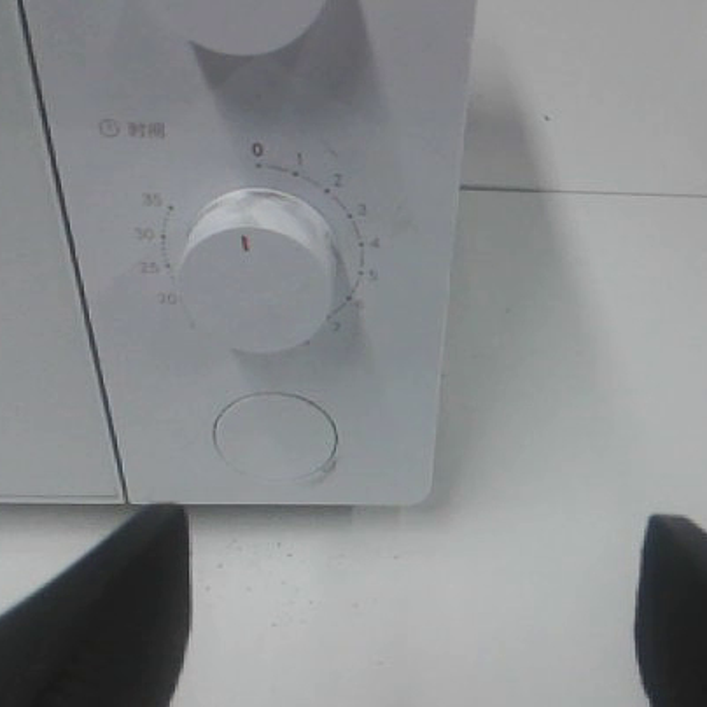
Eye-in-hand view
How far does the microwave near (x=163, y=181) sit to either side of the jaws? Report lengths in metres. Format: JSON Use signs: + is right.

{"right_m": -0.056}

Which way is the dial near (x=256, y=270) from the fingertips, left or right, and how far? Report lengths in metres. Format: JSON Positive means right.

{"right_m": -0.035}

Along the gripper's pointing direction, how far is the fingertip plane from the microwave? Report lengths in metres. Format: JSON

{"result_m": 0.098}

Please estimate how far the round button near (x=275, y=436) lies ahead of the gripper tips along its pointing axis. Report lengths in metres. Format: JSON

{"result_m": 0.119}

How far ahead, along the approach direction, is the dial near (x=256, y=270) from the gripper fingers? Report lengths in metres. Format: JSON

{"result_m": 0.088}

